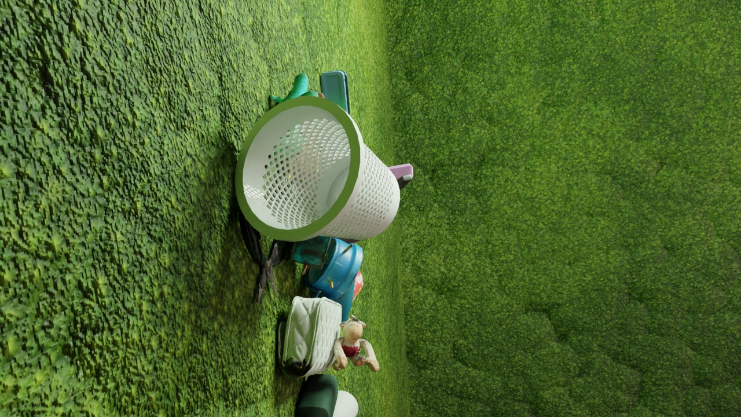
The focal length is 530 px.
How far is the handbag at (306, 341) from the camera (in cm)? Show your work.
Opposite edges: (307, 297), (307, 376)
True span ≈ 14.2 cm
Span in the image = 376 − 297 = 79 px
Depth = focal length × true span ÷ span in the image = 530 × 14.2 ÷ 79 = 95.3 cm
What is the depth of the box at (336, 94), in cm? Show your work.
Opposite edges: (343, 71), (347, 113)
True span ≈ 10.4 cm
Span in the image = √((347 − 343)² + (113 − 71)²) = 42 px
Depth = focal length × true span ÷ span in the image = 530 × 10.4 ÷ 42 = 131.2 cm
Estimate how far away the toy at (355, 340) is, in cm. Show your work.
Opposite edges: (354, 316), (354, 366)
True span ≈ 9.3 cm
Span in the image = 366 − 316 = 50 px
Depth = focal length × true span ÷ span in the image = 530 × 9.3 ÷ 50 = 98.6 cm
